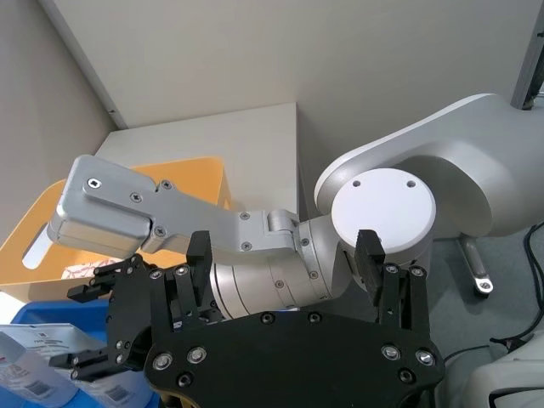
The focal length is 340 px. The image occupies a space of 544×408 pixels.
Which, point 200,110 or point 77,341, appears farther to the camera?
point 200,110

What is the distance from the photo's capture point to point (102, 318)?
41.8 cm

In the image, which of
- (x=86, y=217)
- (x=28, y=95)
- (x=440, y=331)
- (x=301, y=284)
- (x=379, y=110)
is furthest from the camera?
(x=440, y=331)

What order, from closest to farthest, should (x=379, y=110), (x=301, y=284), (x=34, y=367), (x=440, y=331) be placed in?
(x=301, y=284) → (x=34, y=367) → (x=379, y=110) → (x=440, y=331)

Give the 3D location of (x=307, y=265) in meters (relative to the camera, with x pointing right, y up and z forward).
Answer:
(0.021, -0.036, 0.199)

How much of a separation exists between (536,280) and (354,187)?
1415mm

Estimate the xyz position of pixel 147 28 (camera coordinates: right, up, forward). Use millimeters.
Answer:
(-256, 364, 685)

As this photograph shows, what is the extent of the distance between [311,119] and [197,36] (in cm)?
32.6

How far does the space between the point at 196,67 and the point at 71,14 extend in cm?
26.0

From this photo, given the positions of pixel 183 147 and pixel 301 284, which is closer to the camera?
pixel 301 284

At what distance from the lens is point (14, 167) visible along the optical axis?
57.5 cm

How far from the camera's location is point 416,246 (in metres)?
0.169

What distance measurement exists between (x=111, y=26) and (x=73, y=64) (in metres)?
0.136

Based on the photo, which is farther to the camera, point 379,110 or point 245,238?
point 379,110

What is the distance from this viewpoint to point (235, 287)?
209 mm

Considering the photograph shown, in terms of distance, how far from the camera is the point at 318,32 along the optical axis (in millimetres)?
688

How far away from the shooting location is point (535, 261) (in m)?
1.273

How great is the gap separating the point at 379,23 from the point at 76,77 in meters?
0.670

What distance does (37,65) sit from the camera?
2.094ft

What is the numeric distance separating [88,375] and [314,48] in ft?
2.292

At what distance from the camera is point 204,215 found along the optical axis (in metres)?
0.177

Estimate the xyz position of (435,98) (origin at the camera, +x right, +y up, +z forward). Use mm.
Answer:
(402, 261, 813)

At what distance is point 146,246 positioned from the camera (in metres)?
0.159
